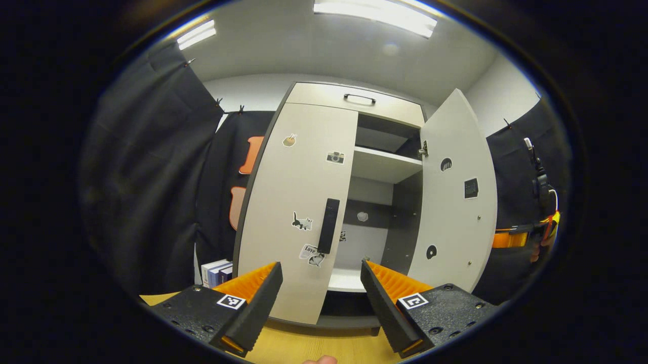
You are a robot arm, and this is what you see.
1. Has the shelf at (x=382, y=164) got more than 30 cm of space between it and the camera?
yes
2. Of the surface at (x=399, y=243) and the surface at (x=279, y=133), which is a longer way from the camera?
surface at (x=399, y=243)
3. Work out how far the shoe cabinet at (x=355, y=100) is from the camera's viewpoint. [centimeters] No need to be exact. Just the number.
50
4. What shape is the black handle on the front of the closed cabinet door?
It is a long, narrow rectangle.
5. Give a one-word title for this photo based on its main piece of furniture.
Cabinet
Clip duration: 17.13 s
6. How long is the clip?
The clip is 17.13 s long.
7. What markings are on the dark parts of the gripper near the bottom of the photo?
Each side has a square black-and-white marker on it.
